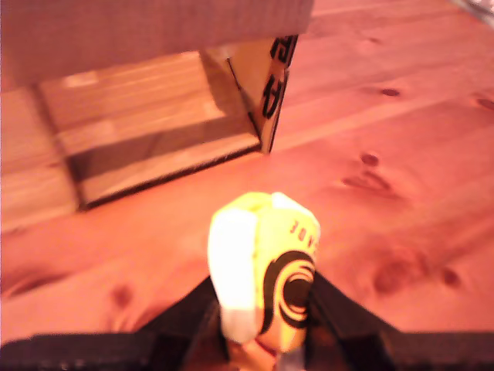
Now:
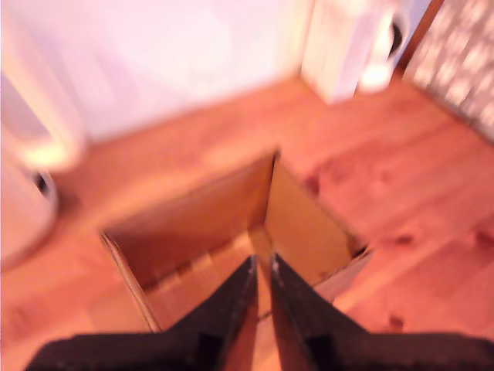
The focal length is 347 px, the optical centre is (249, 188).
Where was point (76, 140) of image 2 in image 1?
out of view
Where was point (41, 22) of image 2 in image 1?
out of view
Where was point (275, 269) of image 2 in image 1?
on the gripper
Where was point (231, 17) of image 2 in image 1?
out of view
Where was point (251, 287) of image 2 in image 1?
on the gripper
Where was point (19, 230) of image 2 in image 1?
out of view
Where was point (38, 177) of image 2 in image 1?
out of view
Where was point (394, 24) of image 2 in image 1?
out of view
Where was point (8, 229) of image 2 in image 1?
out of view
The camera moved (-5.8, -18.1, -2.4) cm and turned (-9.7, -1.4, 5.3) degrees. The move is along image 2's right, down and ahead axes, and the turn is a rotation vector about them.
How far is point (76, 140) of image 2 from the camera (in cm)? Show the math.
Match in image 1: out of view, so can't triangulate
Depth by eye ≈ 34.0 cm
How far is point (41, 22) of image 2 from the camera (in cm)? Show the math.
Match in image 1: out of view, so can't triangulate
Depth by eye ≈ 37.0 cm
